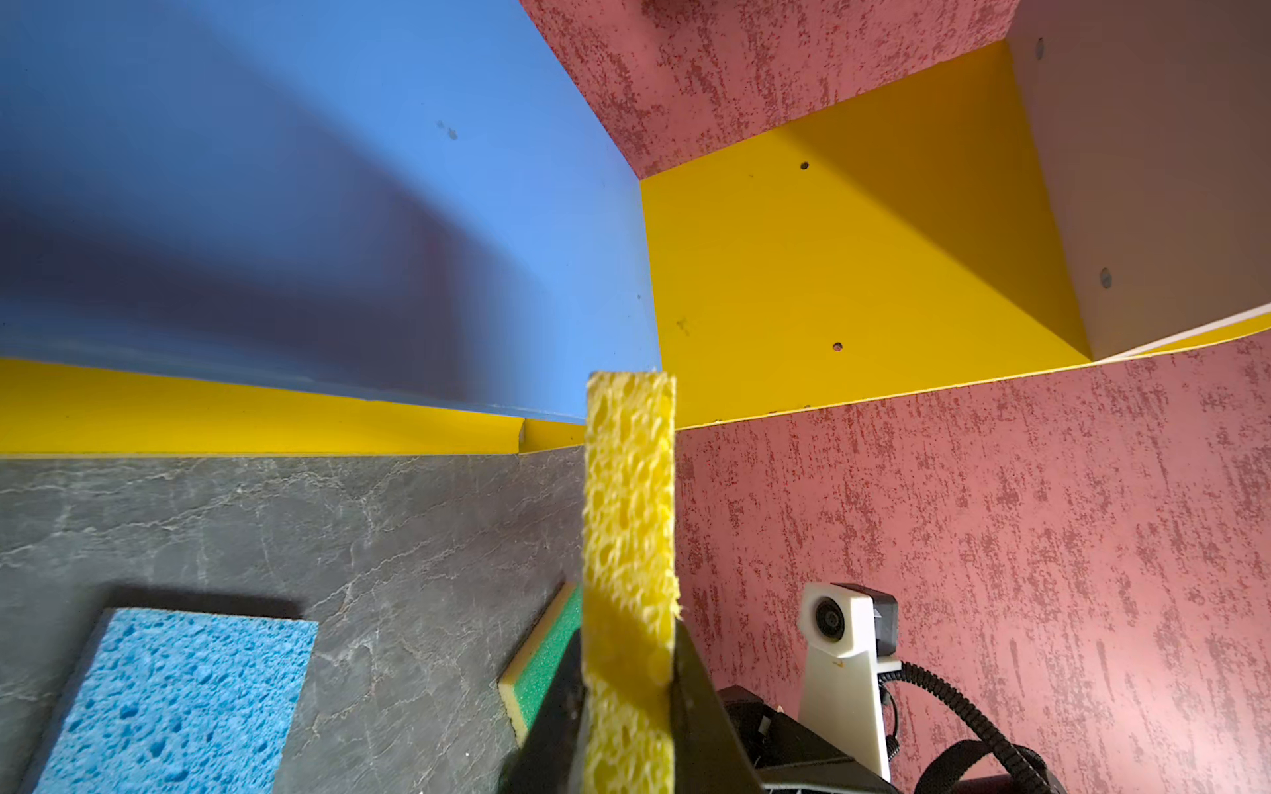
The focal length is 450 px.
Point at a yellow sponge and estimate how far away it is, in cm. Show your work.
Location: (629, 508)
Edges: (583, 583), (677, 583)
Span in pixels = 677 - 583 = 94 px
True span ≈ 1.5 cm
Depth = focal length × true span / span in pixels = 450 × 1.5 / 94 = 7.2 cm
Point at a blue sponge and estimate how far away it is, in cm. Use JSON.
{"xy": [179, 715], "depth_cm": 16.9}
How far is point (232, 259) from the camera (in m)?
0.092
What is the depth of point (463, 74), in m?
0.175
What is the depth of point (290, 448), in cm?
21.9
